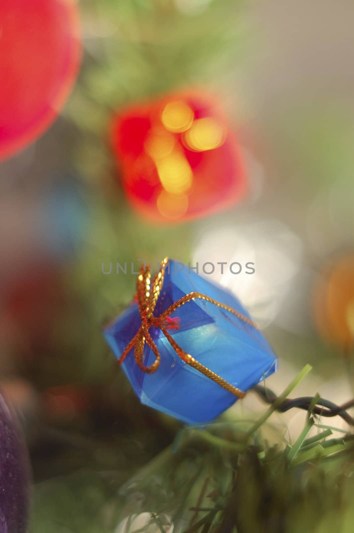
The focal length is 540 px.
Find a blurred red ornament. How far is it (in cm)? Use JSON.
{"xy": [178, 158], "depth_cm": 12.4}
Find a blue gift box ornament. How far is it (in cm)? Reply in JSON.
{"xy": [189, 344], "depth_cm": 7.7}
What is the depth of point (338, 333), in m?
0.130
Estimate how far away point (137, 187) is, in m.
0.125
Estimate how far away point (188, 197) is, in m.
0.127
